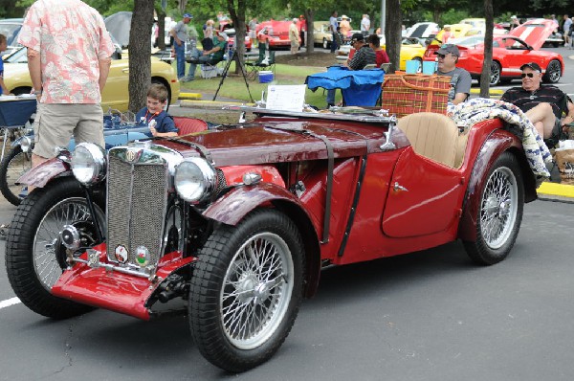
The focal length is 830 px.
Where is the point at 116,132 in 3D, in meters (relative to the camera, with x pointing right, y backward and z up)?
(-1.60, -7.71, 0.54)

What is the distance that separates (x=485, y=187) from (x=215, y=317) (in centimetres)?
280

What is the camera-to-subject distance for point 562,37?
43656 millimetres

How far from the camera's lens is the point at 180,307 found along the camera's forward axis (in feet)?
13.7

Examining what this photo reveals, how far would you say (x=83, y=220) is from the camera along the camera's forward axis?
15.9 ft

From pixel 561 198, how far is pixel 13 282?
19.8 ft

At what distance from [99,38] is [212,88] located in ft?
46.9

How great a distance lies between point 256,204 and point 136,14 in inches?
312

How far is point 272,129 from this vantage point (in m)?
5.18

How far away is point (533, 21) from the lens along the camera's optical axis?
3788 centimetres

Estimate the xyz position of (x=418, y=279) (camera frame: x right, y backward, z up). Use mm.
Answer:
(938, -5887, -631)

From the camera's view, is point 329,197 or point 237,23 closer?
point 329,197

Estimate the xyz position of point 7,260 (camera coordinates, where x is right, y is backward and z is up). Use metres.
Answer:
(-1.56, -4.61, -0.39)

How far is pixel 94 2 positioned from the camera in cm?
3506

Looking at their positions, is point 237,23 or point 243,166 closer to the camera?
point 243,166

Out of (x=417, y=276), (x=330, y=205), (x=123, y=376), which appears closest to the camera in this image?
(x=123, y=376)

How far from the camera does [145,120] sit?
25.3ft

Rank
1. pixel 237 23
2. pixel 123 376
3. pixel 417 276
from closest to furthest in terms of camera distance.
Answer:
pixel 123 376, pixel 417 276, pixel 237 23

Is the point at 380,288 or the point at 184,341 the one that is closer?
the point at 184,341

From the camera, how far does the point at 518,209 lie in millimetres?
6434

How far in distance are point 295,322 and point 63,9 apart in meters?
3.20

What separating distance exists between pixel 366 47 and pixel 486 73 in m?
2.11

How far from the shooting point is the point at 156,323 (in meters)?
4.90
